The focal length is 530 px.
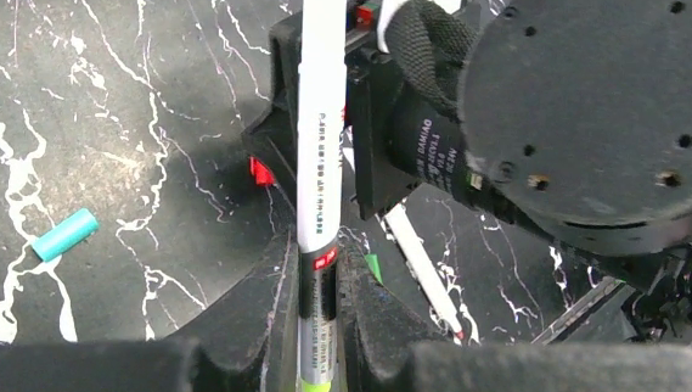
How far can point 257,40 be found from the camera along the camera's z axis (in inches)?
12.88

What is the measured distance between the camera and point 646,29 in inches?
4.29

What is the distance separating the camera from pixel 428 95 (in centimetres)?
19.4

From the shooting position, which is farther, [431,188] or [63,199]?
[431,188]

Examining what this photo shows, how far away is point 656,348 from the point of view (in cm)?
3.5

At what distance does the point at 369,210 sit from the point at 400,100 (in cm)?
5.3

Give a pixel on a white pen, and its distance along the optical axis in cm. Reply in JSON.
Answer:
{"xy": [320, 101], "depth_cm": 10.9}

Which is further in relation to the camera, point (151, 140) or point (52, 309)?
point (151, 140)

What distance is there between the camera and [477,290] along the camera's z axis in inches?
15.27

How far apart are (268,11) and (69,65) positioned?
0.412ft

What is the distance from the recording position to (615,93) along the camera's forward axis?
11.1 cm

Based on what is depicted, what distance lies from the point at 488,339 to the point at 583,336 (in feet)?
0.335

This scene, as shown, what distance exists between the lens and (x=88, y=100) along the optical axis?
0.894 ft

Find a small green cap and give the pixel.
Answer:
[375,267]

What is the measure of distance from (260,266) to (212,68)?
8.85 inches

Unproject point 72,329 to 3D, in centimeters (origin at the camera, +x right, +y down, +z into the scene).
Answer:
(-13.5, 6.6, 25.5)

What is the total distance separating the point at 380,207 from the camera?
0.763 feet

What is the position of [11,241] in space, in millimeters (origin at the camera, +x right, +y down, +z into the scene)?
(-162, 22, 247)

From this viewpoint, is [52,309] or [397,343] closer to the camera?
[397,343]
